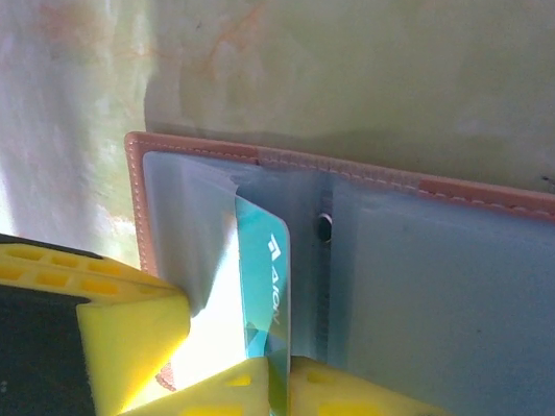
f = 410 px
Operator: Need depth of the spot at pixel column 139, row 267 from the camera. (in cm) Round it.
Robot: Looks like 17 cm.
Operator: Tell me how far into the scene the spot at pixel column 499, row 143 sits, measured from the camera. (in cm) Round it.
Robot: Somewhere near 7 cm.
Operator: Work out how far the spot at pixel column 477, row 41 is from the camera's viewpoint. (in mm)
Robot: I'd say 65 mm.
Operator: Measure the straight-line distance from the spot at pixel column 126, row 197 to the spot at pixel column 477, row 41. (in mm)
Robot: Roughly 133 mm.
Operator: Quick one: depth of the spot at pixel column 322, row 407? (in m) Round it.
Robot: Roughly 0.07 m from the viewpoint.
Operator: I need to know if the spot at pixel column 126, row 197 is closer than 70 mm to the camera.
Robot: No
